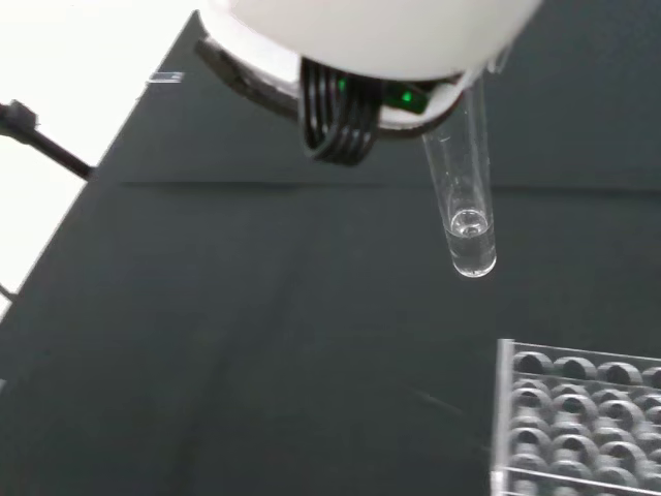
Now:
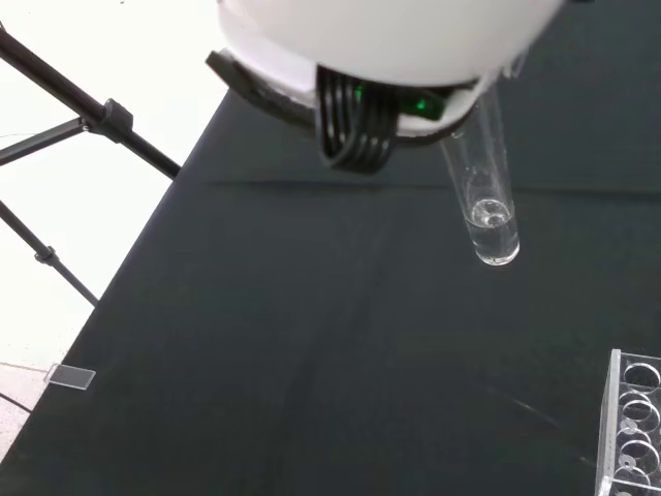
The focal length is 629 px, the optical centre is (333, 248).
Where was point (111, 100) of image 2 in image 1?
[14, 101]
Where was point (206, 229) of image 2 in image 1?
[118, 232]
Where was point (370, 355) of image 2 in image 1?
[278, 354]
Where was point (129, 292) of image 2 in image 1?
[37, 298]
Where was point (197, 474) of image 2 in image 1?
[100, 482]
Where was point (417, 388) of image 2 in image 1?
[324, 384]
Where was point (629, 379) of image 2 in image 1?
[521, 368]
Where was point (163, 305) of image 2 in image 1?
[71, 310]
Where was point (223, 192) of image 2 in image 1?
[137, 193]
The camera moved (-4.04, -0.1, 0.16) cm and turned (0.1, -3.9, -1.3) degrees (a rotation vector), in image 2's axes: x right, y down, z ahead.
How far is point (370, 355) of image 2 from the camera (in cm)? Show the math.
In image 1: (278, 354)
Lens distortion: small
Without the rotation = (278, 354) rotated by (-0.1, 3.9, 1.3) degrees = (319, 354)
Parallax in x = 319 - 370 = -51 px
Pixels from centre = 319 - 333 = -14 px
Depth = (focal length * move right - pixels from centre * move ahead) / parallax = (629 * (-4.04) - (-14) * 0.16) / (-51) = (-2541.16 - (-2.24)) / (-51) = -2538.92 / (-51) = 49.8 cm
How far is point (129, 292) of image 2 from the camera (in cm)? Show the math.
In image 1: (37, 298)
Lens distortion: small
Without the rotation = (37, 298) rotated by (-0.1, 3.9, 1.3) degrees = (87, 292)
Parallax in x = 87 - 129 = -42 px
Pixels from centre = 87 - 333 = -246 px
Depth = (focal length * move right - pixels from centre * move ahead) / parallax = (629 * (-4.04) - (-246) * 0.16) / (-42) = (-2541.16 - (-39.36)) / (-42) = -2501.8 / (-42) = 59.6 cm
